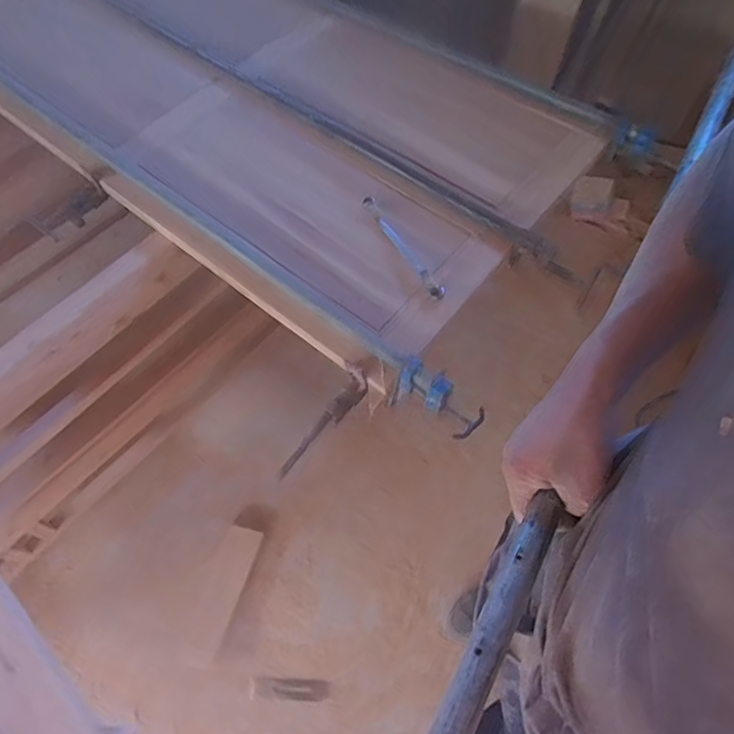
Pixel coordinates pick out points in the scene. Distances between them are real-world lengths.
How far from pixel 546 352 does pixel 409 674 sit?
934mm

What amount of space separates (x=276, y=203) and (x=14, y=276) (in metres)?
1.24

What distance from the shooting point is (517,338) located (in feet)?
5.18

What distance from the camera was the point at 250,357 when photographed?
1480mm

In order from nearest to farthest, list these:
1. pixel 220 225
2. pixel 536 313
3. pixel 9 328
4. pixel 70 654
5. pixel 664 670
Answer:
1. pixel 664 670
2. pixel 220 225
3. pixel 70 654
4. pixel 536 313
5. pixel 9 328

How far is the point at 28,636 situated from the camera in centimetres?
69.0

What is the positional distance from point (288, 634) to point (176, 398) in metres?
0.67

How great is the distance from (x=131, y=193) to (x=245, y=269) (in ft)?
1.05

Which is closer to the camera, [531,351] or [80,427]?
[80,427]

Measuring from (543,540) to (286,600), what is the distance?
3.597 ft

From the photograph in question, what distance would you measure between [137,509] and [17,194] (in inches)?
61.56

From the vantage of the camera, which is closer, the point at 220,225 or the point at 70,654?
the point at 220,225

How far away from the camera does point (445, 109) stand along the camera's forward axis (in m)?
1.05

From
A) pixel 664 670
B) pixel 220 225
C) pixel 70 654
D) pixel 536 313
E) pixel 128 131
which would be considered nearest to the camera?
pixel 664 670

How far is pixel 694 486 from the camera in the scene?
0.24m

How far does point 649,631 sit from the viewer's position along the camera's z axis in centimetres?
29.0

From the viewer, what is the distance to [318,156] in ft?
3.50

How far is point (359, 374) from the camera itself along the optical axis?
2.828ft

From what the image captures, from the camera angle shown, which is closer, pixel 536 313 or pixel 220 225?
pixel 220 225

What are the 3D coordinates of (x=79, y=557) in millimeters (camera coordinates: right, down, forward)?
(-736, 487, 1360)

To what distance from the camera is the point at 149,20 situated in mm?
1287

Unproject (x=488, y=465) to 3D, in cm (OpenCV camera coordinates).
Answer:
(33.3, 27.1, 145.9)

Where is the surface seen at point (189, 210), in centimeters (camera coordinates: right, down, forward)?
(-34.2, -30.0, 102.1)
